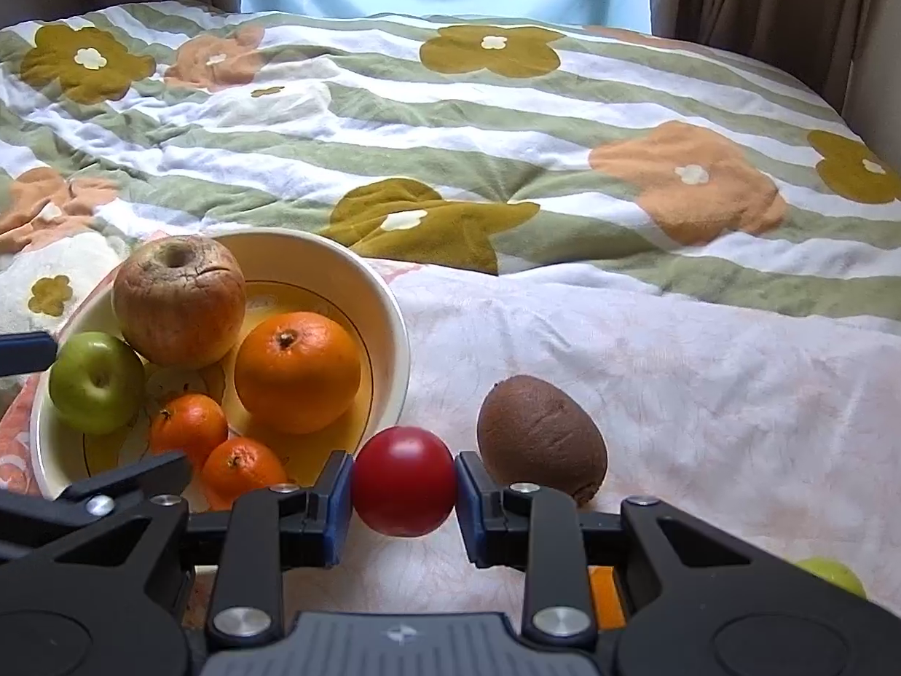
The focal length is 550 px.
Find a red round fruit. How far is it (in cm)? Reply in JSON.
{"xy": [404, 482], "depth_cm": 13.0}
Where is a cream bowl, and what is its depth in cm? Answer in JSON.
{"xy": [386, 325], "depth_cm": 25.4}
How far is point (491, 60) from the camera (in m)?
0.86
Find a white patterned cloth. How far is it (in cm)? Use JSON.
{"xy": [721, 398], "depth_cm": 24.3}
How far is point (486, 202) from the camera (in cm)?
67.2
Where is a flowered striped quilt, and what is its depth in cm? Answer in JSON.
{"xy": [466, 129], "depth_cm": 75.2}
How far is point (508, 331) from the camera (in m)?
0.28
